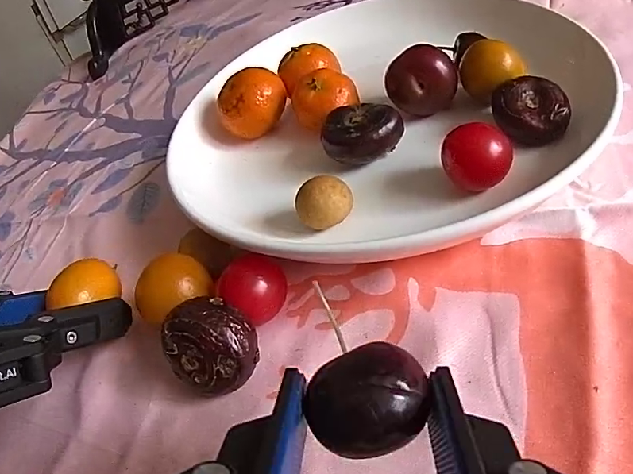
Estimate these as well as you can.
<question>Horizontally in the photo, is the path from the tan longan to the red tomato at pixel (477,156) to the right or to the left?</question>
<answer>right</answer>
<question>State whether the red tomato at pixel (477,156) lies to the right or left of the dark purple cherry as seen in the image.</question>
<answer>right</answer>
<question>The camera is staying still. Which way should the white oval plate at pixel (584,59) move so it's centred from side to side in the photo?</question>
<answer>left</answer>
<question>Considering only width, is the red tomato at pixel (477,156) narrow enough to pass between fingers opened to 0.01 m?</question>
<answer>no</answer>
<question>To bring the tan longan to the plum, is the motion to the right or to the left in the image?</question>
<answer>right</answer>
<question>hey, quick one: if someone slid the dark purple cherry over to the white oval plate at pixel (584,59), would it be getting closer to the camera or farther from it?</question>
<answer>farther</answer>
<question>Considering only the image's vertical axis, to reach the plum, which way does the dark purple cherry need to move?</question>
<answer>up</answer>
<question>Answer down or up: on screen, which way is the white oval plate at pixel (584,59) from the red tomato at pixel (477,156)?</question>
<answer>up</answer>
